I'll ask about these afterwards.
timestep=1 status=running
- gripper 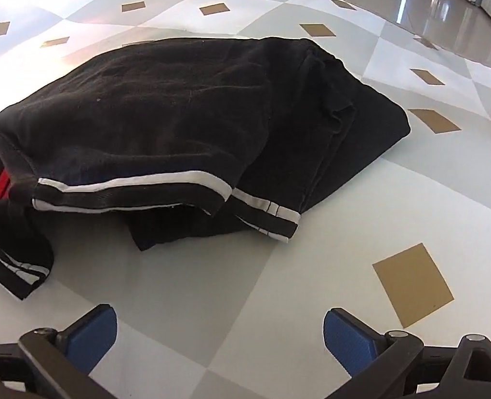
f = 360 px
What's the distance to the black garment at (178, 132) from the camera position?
16.8 centimetres.
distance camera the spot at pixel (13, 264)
Approximately 16.9 centimetres.
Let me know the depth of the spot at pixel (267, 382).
Roughly 15.3 centimetres from the viewpoint.
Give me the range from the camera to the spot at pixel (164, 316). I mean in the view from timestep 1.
Somewhere near 17.3 centimetres.
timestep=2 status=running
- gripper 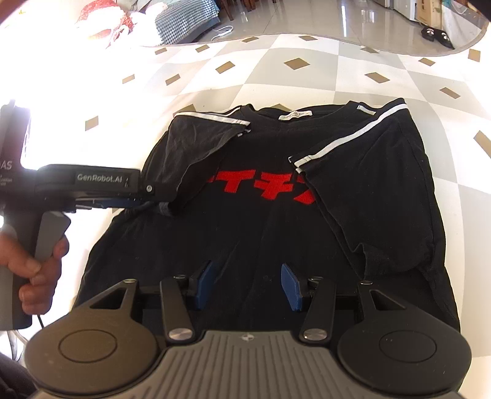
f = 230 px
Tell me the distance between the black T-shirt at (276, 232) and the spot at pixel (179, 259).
The distance is about 10.0 centimetres.
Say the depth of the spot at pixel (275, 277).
18.9 centimetres or so.
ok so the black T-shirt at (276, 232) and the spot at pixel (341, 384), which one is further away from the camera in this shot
The black T-shirt at (276, 232) is more distant.
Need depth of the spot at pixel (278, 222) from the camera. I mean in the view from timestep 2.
About 21.3 centimetres.
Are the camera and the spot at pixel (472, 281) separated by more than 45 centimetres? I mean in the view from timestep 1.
no
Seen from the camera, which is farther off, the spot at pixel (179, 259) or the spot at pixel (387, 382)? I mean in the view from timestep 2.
That would be the spot at pixel (179, 259).
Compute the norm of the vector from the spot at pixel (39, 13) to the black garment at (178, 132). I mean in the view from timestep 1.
Looks like 58.5 centimetres.
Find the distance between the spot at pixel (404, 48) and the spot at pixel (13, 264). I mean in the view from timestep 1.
~60.1 centimetres
